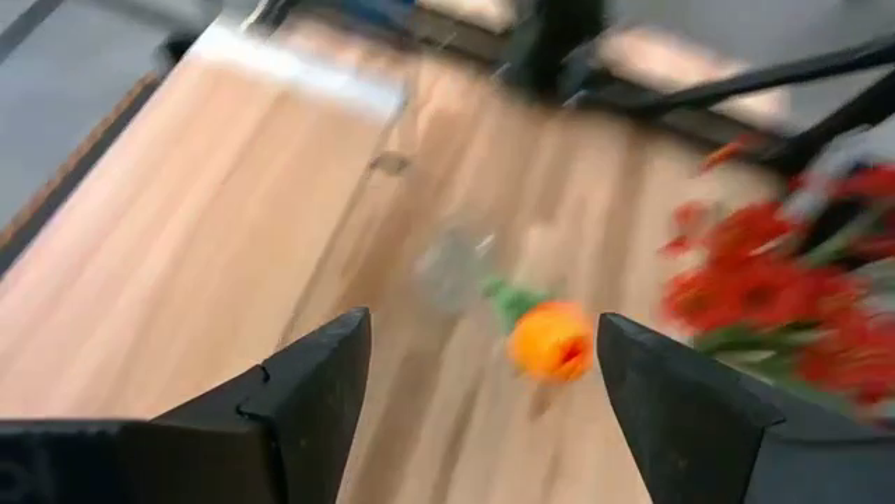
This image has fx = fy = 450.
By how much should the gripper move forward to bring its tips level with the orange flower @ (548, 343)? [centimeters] The orange flower @ (548, 343): 7.5 cm.
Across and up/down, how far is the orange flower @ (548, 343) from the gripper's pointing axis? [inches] Shift 1.3 in to the right and 1.9 in down.
